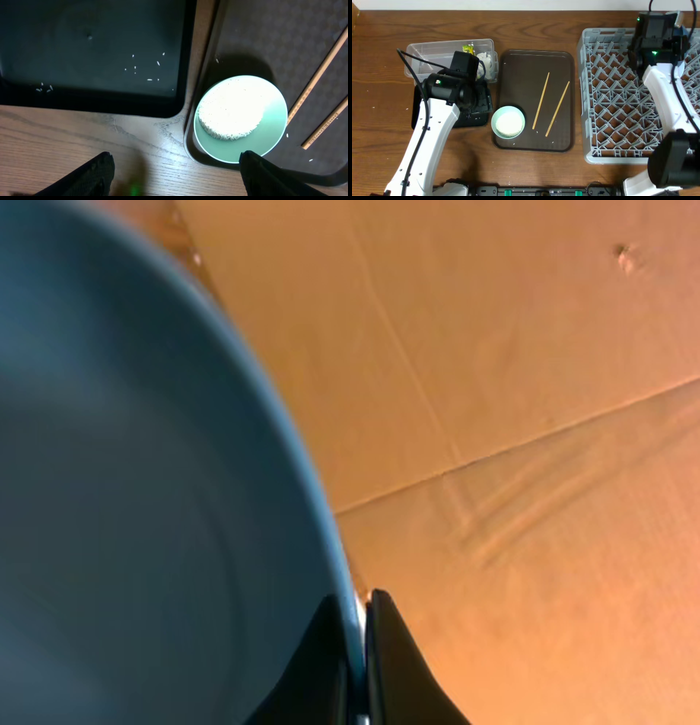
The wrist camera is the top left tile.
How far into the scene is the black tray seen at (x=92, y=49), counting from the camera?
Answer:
roughly 239 millimetres
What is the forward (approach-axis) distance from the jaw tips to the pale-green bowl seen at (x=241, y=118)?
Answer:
roughly 149 millimetres
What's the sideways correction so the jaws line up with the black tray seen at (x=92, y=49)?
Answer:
left 112 millimetres
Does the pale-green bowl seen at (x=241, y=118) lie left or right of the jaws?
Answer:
right
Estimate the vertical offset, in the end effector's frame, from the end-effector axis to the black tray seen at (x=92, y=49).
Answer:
up 27 millimetres
